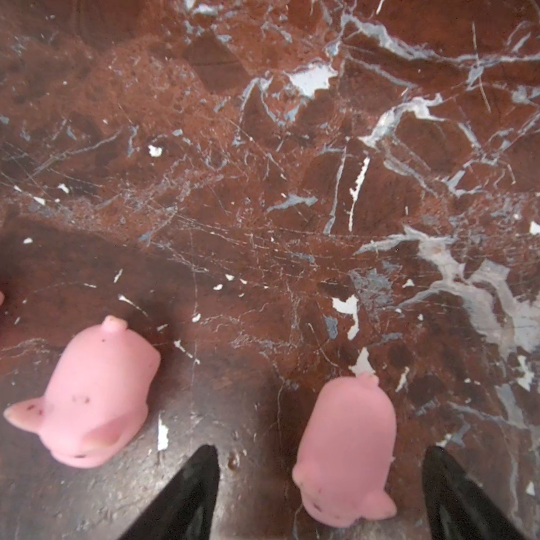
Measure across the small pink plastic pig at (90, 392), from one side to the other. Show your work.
True size ≈ 3.4 cm
Opposite edges: (58, 362), (134, 434)
Apparent size = √((134 - 58)² + (434 - 362)²) = 105 px
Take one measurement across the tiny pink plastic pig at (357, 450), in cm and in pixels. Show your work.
True size ≈ 3.1 cm
Opposite edges: (298, 451), (392, 450)
Apparent size = √((392 - 298)² + (451 - 450)²) = 94 px
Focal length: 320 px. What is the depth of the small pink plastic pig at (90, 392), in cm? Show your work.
Depth = focal length × true size / apparent size = 320 × 3.4 / 105 = 10.4 cm
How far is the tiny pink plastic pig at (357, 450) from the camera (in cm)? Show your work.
Depth = focal length × true size / apparent size = 320 × 3.1 / 94 = 10.6 cm
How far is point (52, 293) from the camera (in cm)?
13.3
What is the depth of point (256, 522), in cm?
12.0
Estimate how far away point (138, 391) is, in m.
0.11
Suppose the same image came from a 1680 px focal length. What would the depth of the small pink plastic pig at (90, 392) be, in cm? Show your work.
Depth = focal length × true size / apparent size = 1680 × 3.4 / 105 = 54.4 cm
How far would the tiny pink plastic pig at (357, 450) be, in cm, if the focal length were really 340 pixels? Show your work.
Depth = focal length × true size / apparent size = 340 × 3.1 / 94 = 11.2 cm
